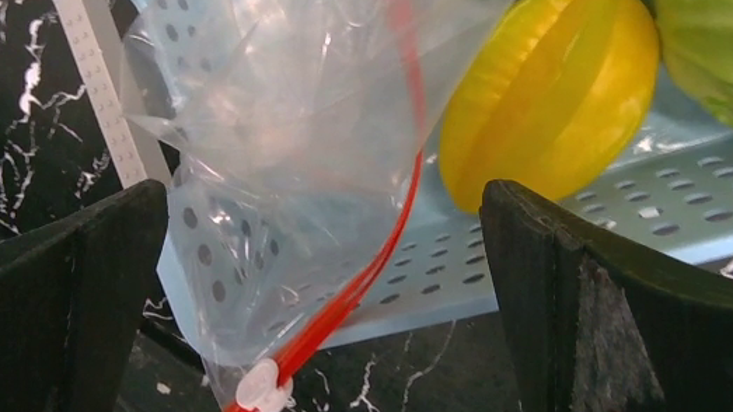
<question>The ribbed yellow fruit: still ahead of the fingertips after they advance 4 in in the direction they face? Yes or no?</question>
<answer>no</answer>
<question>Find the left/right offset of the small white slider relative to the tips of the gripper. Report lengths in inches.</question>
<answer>0.8 in to the left</answer>
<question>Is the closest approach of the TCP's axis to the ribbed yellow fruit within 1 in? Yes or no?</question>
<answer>no</answer>
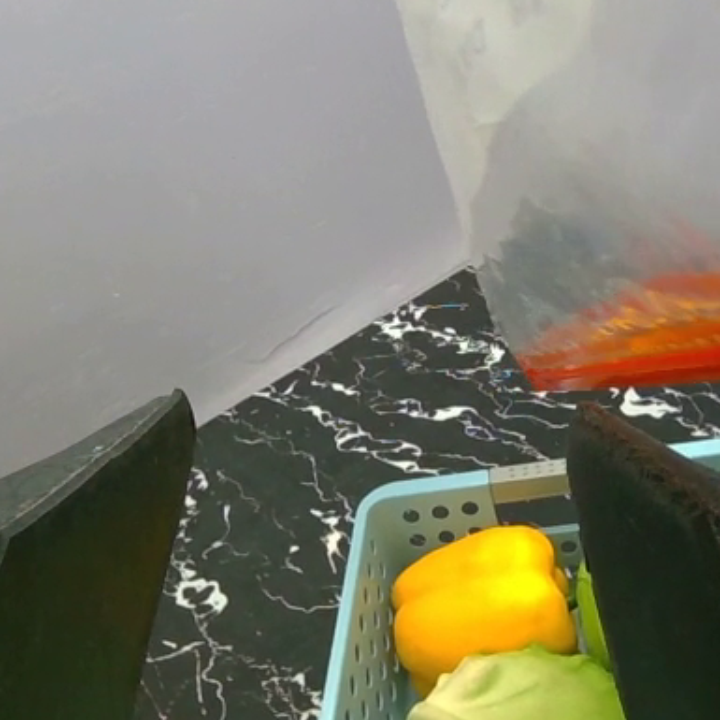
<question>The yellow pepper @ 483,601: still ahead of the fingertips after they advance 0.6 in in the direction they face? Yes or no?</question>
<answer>yes</answer>
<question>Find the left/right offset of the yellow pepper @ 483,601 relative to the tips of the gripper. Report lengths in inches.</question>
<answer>1.8 in to the right</answer>
